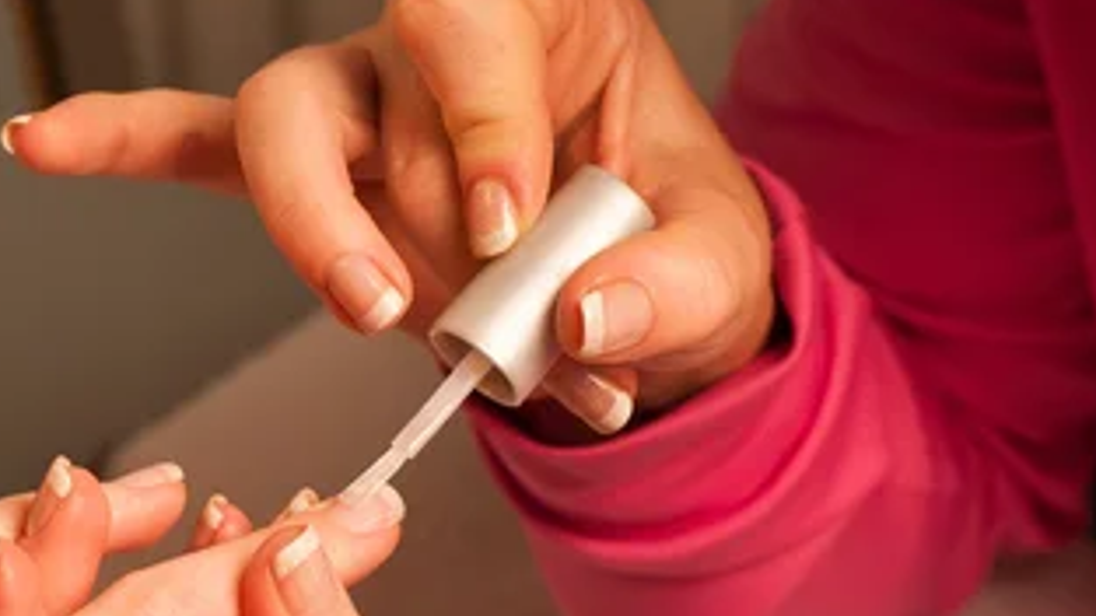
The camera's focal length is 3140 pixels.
Q1. Planning a pinch grasp on the nail polish applicator at (x=512, y=313): how wide is it?
A1. 1.7 centimetres.

Q2. How long is the nail polish applicator at (x=512, y=313) physically?
A2. 6.3 centimetres.

Q3. Camera-to-nail polish applicator at (x=512, y=313) range?
A3. 47.4 centimetres.

